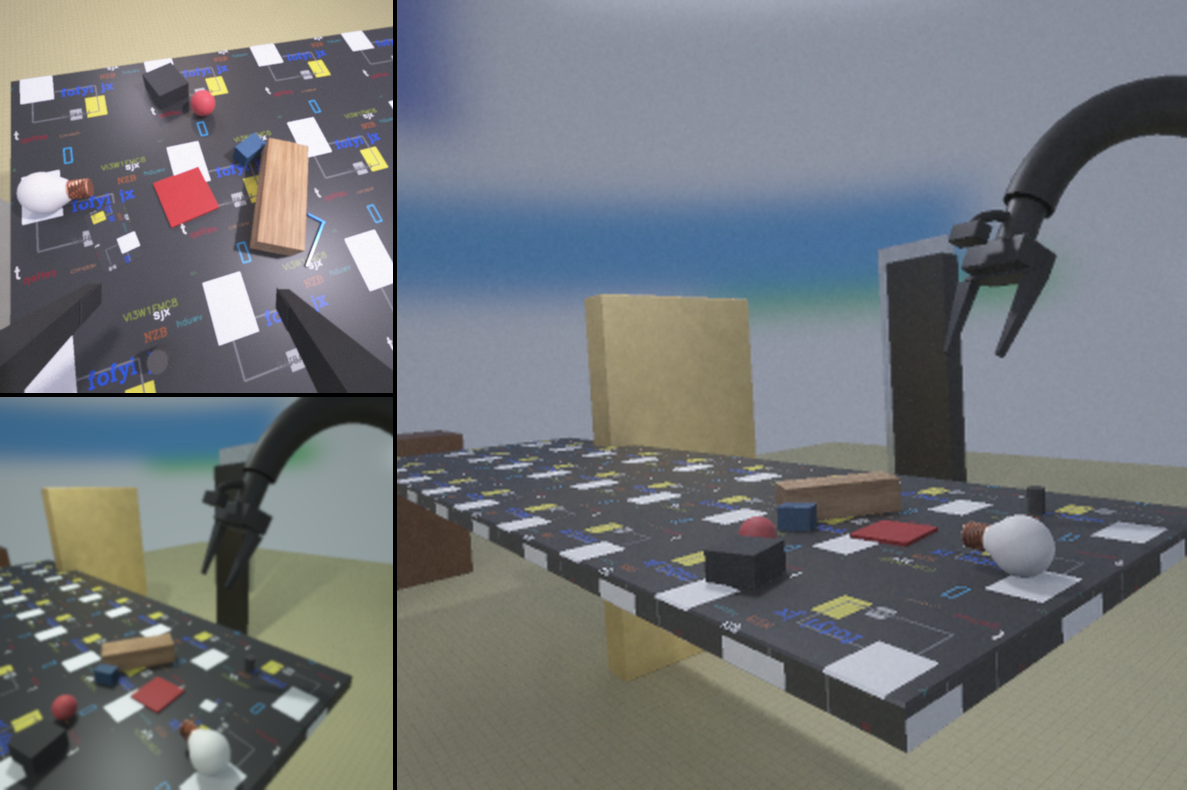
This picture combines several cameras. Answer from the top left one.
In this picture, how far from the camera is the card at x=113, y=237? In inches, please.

13.2

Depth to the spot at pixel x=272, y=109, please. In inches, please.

16.7

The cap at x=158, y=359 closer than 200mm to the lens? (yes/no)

No.

